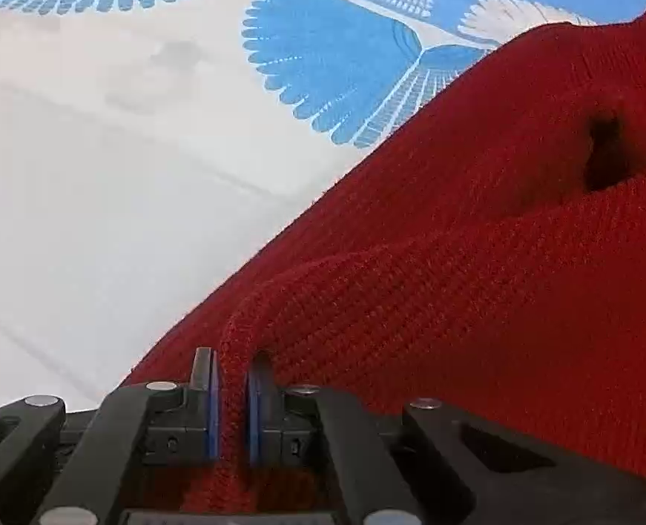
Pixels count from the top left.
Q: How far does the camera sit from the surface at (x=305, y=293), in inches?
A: 6.7 inches
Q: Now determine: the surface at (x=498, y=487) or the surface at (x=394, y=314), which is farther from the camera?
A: the surface at (x=394, y=314)
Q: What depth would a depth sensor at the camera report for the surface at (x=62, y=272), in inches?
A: 9.5 inches
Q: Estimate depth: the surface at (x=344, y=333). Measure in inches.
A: 6.7 inches
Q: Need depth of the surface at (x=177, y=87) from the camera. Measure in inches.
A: 12.6 inches
